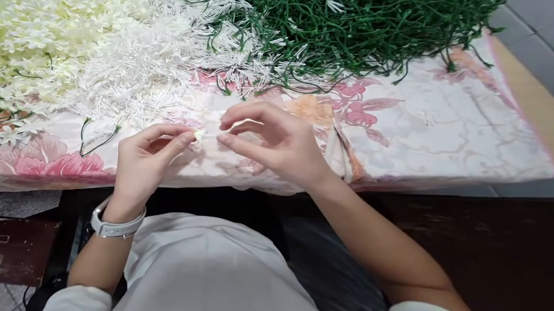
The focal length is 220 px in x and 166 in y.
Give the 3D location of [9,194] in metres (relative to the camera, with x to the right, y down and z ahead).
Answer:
(-1.217, 0.303, 0.719)

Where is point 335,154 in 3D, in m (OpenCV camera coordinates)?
(0.061, -0.005, 0.321)

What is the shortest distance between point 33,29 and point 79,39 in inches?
2.36

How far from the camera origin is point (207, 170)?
0.27 metres

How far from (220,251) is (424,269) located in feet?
0.67

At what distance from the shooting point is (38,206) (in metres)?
0.77

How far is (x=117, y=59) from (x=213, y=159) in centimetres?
21.9

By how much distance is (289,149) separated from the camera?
21.8cm

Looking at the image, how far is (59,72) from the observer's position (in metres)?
0.20

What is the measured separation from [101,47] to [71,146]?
191mm

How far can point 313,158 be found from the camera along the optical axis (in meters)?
0.24

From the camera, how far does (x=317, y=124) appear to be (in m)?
0.32

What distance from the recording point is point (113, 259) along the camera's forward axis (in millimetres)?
235

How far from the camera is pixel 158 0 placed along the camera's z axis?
10.46 inches

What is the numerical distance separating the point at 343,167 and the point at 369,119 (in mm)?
92

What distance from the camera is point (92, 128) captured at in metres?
0.23

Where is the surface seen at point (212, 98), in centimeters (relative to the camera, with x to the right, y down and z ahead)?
(-7.6, -9.9, 29.0)
